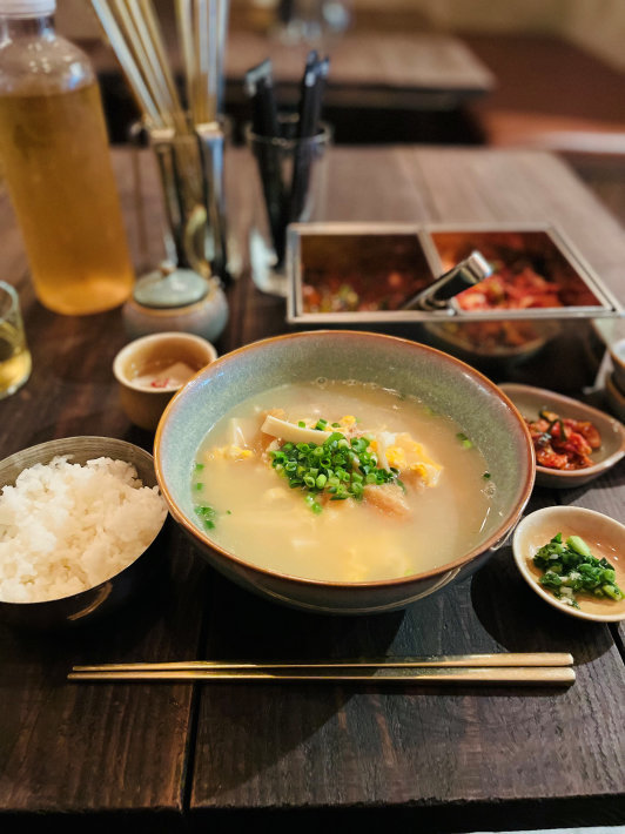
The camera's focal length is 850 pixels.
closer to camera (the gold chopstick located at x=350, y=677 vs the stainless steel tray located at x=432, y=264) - the gold chopstick
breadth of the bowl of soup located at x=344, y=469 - 188 mm
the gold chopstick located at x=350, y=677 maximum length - 223 mm
